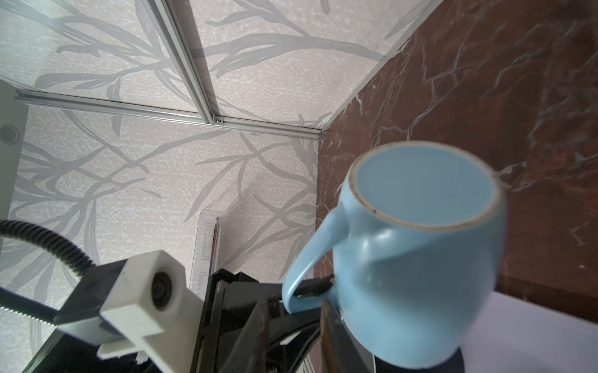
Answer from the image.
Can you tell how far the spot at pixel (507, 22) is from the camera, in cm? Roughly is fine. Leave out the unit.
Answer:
20
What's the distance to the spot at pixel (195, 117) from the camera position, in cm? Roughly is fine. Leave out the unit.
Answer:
73
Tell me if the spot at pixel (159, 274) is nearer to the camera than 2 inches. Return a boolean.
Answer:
false
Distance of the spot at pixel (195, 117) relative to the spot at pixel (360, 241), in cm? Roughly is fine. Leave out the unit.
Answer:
77
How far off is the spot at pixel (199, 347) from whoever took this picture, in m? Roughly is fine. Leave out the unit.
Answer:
0.15
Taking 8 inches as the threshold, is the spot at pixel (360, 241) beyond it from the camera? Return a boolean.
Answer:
false
